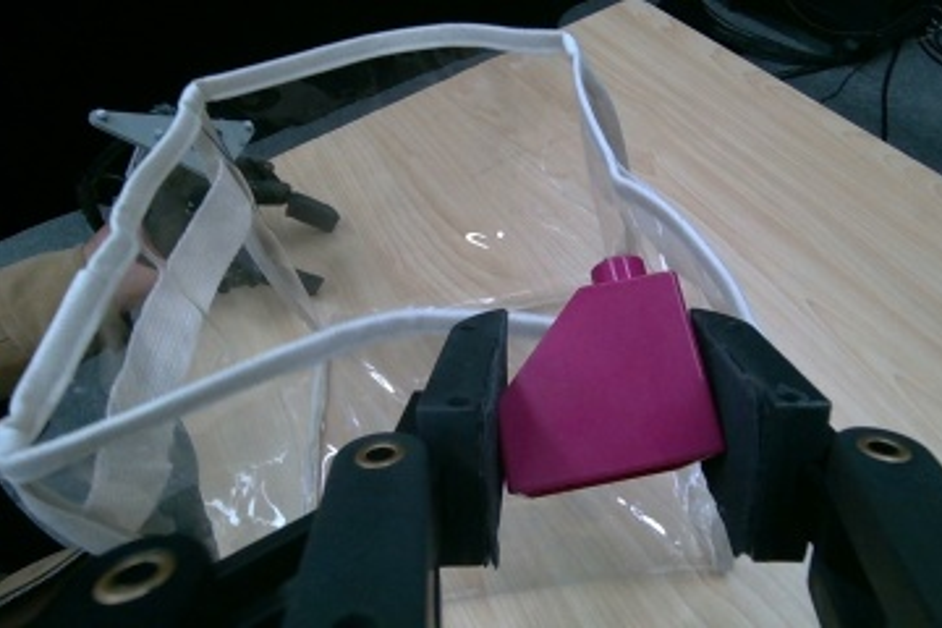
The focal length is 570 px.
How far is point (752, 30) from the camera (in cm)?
172.7
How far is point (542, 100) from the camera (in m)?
0.57
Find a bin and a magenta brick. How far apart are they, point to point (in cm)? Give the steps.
Bin: pixel (194, 262), depth: about 26.9 cm
Magenta brick: pixel (613, 385), depth: about 8.9 cm
Offset across the image: about 18.3 cm
Depth offset = 26.9 - 8.9 = 18.0 cm
Total distance = sqrt(offset across the image^2 + depth offset^2) = sqrt(18.3^2 + 18.0^2) = 25.7 cm
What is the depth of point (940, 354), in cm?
37.7
